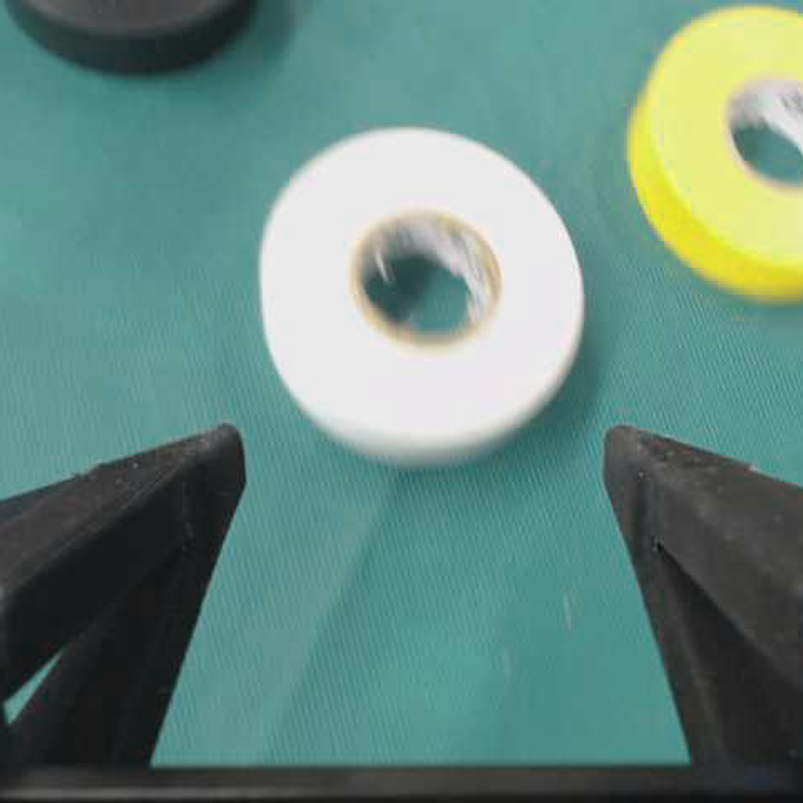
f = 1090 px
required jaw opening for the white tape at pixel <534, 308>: 7.7 cm
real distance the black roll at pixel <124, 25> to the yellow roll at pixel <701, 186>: 15.0 cm
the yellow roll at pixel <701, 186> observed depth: 28.0 cm
